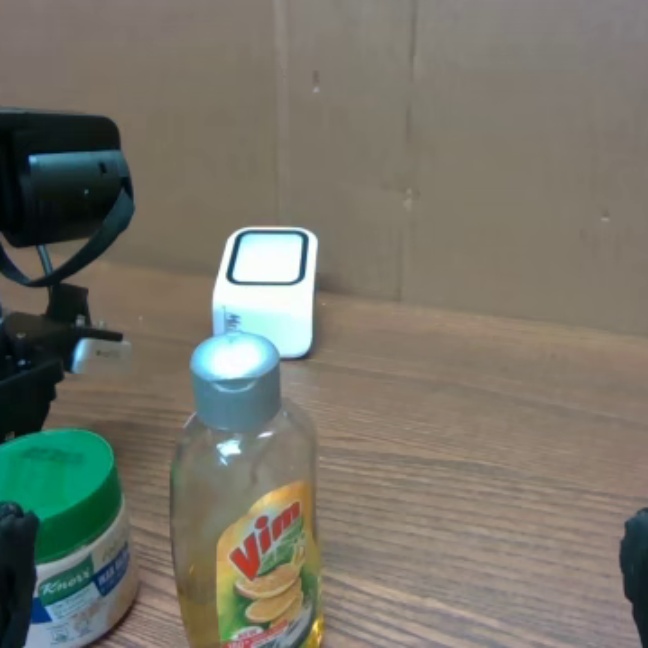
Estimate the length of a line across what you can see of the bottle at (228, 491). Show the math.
Real size ≈ 5.5 cm
Endpoints: (173, 494), (315, 488)
Size in the image = sqrt((315 - 173)^2 + (494 - 488)^2) = 142 px
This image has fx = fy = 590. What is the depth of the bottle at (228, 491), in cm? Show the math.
Depth = focal length * real size / size in the image = 590 * 5.5 / 142 = 22.9 cm
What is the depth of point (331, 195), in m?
0.640
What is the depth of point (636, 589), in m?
0.091
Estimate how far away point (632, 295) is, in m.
0.572
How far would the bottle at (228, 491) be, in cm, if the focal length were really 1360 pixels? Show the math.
Depth = focal length * real size / size in the image = 1360 * 5.5 / 142 = 52.7 cm
